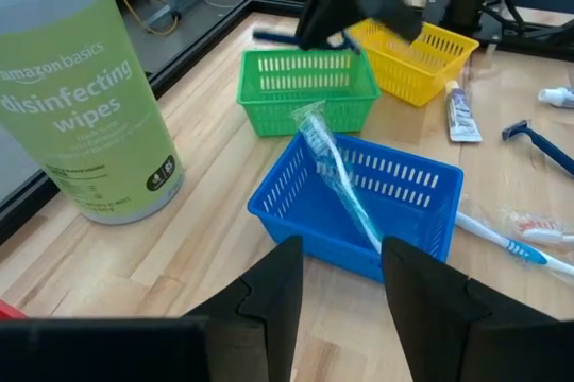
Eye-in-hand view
Prompt: Sweeping your eyes across from the left edge, would the blue basket at x=408, y=186 be seen after or before the midpoint?
Response: After

Prompt: Would taping a card over the left half of the image leave the white mini tube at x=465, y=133 mostly uncovered?
Response: Yes

Prompt: When packing items in order from the camera's right side to its left side, would the gripper be packed before the white mini tube?
Response: No

